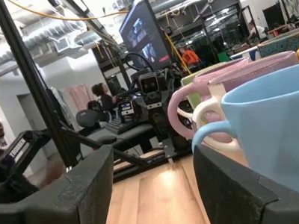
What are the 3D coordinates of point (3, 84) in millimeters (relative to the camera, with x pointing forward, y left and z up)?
(4817, 3028, 566)

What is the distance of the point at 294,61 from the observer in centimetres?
22.5

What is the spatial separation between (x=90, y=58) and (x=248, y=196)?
18.683 feet

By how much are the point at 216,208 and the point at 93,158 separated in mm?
47

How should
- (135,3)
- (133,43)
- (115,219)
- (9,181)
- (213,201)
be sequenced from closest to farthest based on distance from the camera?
(213,201), (115,219), (9,181), (135,3), (133,43)

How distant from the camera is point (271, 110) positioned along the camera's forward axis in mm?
139

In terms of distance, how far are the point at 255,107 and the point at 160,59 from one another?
1.133 m

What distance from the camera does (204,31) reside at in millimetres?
5498

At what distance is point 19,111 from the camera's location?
5042mm

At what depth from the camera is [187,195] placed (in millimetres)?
554

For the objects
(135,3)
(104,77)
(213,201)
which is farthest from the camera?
(104,77)

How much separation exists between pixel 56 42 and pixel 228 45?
12.364ft

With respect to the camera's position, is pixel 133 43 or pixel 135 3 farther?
pixel 133 43

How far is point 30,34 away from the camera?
14.440ft

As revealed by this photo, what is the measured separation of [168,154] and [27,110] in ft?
17.112

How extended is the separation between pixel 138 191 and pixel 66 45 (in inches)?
202.36

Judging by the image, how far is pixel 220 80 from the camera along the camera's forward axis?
0.831 ft

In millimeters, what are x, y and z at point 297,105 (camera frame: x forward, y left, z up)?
(133, -78, 4)

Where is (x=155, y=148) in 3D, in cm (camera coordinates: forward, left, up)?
(95.5, -2.3, -14.2)

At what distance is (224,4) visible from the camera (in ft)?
18.290

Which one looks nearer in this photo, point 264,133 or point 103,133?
point 264,133

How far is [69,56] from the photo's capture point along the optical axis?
210.78 inches

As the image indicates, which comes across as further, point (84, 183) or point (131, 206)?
point (131, 206)
